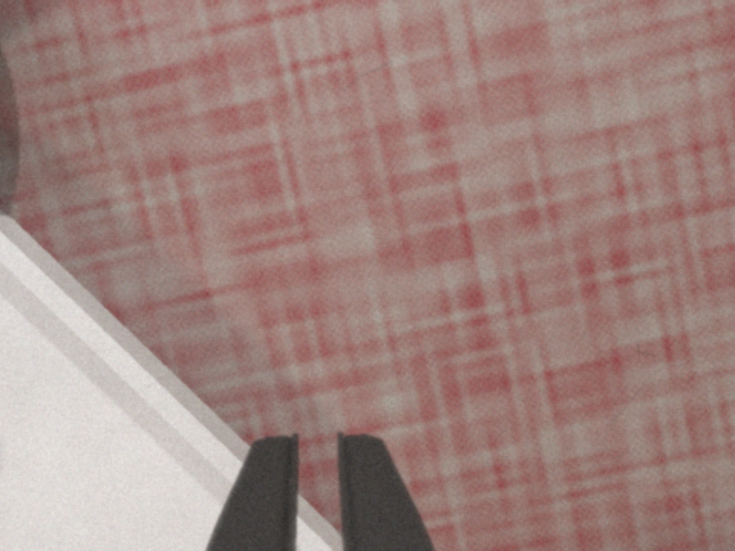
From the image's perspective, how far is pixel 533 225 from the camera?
0.207 m

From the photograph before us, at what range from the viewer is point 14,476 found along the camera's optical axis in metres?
0.205

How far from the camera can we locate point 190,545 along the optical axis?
0.687 feet

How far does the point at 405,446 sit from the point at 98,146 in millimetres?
142

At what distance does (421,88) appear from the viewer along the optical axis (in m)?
0.201

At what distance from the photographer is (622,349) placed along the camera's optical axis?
0.694ft

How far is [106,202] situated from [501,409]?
0.147 m

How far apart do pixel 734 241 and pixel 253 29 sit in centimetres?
16.8

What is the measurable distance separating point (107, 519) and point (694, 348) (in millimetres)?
203

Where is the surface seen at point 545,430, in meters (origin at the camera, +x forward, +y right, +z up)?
(0.213, 0.059, -0.052)

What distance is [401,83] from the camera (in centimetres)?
20.1

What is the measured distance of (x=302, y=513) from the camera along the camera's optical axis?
20.2 centimetres

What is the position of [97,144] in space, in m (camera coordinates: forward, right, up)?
(0.199, -0.088, 0.043)

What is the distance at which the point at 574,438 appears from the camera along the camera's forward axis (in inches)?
8.42
